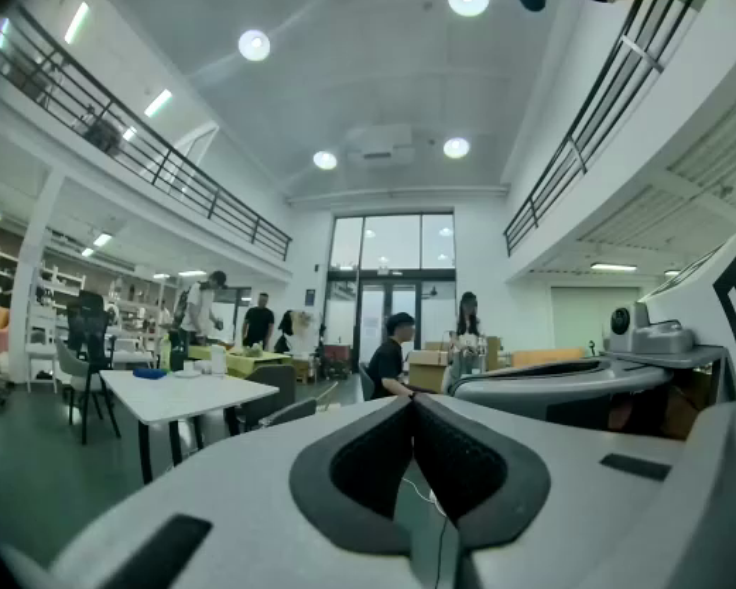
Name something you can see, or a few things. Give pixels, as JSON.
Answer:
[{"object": "balcony railing", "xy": [132, 140]}]

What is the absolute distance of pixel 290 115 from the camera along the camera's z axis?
3674mm

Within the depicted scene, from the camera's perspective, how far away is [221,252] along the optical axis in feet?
12.724

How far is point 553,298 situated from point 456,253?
2597mm

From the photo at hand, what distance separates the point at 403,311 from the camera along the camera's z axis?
5.240 metres

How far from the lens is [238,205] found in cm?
432.5

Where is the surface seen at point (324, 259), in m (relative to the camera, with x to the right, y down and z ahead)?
(-1.194, -0.949, 5.788)

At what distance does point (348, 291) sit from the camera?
18.715ft

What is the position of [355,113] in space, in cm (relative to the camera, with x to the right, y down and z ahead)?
(-38.9, -361.6, 356.6)

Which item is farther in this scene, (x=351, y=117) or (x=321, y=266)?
(x=321, y=266)

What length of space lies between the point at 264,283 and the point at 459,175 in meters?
6.076

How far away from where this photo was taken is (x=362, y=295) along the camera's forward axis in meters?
5.634

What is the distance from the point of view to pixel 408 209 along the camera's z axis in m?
5.545

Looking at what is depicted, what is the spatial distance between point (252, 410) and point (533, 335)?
5131 mm

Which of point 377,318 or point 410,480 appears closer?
point 410,480

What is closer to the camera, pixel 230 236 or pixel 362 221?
pixel 230 236

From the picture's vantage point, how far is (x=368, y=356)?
5246mm

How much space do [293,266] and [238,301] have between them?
7.072 ft
